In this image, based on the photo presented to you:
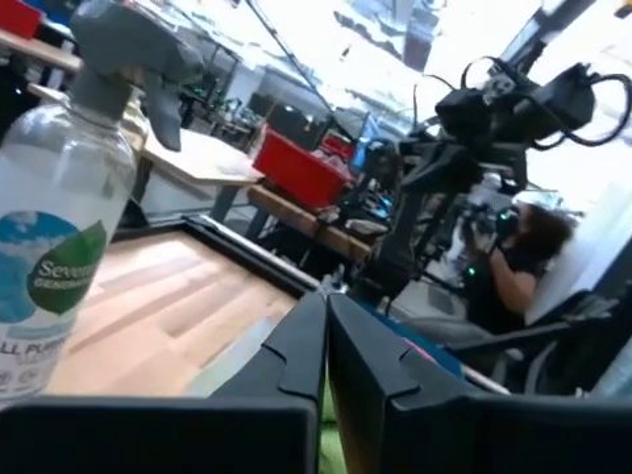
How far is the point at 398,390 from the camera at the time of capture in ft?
0.20

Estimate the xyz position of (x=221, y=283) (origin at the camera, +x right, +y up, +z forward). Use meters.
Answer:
(-0.150, -0.074, 0.670)

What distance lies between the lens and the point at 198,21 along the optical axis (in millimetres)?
5291

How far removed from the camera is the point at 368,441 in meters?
0.07

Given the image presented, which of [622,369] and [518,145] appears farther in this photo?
[622,369]

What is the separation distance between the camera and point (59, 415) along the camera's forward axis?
0.03 meters

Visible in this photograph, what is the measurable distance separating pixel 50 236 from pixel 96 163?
4.6cm

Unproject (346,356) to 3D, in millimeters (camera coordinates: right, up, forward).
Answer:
(6, -23, 81)

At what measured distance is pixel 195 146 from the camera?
2.14 m

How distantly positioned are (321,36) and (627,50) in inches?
121.18

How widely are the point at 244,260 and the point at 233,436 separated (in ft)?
2.54

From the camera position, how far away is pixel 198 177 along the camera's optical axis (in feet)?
4.80

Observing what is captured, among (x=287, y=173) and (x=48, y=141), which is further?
(x=287, y=173)

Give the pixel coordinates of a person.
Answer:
(520,250)

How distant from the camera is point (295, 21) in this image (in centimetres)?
518.0

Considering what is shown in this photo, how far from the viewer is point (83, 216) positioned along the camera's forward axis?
22.7 centimetres

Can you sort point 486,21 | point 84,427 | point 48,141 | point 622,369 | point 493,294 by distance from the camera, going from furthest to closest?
point 486,21, point 493,294, point 622,369, point 48,141, point 84,427

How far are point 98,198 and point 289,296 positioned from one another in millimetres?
560
